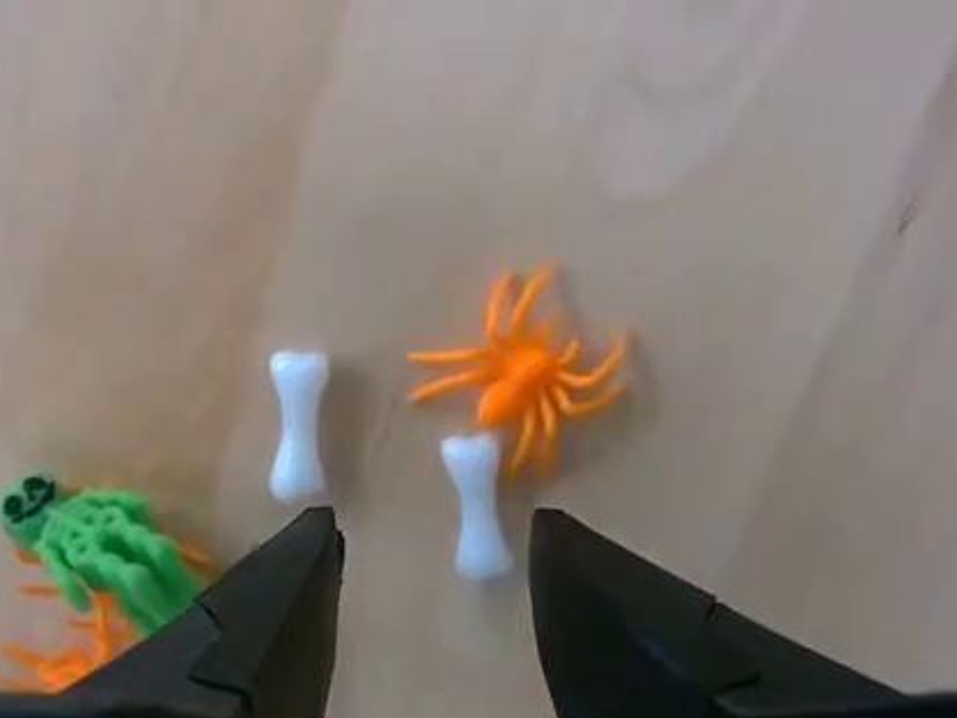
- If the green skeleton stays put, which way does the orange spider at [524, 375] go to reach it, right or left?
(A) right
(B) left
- B
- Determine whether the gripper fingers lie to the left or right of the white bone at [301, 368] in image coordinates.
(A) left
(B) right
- B
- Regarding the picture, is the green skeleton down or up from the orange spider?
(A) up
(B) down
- B
